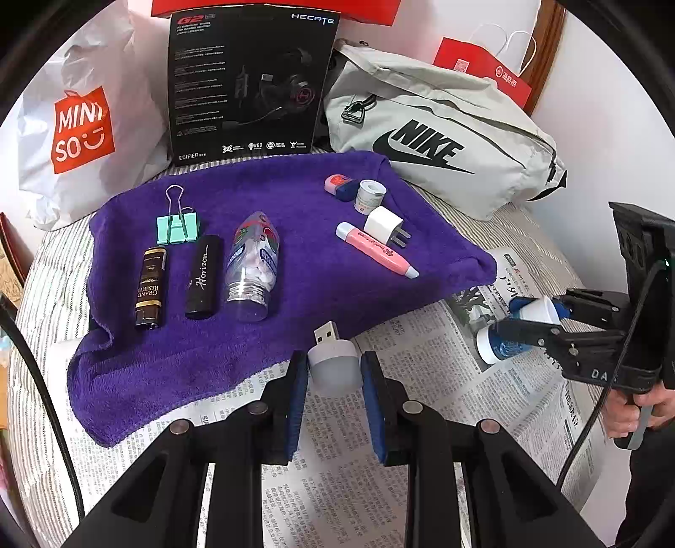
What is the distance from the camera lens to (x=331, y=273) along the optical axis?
0.221 m

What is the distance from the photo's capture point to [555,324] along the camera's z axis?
0.443 ft

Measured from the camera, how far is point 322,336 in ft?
0.430

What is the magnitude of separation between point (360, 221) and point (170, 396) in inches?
9.52

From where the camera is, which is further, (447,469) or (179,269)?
(179,269)

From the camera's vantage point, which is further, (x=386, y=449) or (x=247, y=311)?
(x=247, y=311)

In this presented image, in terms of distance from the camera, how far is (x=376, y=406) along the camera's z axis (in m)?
0.081

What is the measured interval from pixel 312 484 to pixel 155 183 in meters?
0.304

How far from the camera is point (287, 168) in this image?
0.275m

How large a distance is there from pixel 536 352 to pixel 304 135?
0.419 m

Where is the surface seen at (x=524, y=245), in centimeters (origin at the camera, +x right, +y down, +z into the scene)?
(32.8, -8.2, 35.1)

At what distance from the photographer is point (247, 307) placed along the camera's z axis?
0.539ft

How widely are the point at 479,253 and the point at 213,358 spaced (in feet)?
0.789

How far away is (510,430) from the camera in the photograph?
0.515 feet

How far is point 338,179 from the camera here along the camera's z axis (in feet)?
0.927

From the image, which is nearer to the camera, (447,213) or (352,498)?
(352,498)

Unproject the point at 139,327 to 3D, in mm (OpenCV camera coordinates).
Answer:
(-143, 26, 151)

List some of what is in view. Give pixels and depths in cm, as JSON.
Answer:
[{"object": "purple towel", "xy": [295, 295], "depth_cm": 20.1}, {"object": "green clip", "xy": [177, 228], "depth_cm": 20.4}, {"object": "black box", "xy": [249, 80], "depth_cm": 23.2}, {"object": "Nike bag", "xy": [435, 139], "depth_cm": 28.7}, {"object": "black tube marked Horizon", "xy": [203, 276], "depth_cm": 18.1}, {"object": "newspaper", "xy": [422, 337], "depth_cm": 20.6}]
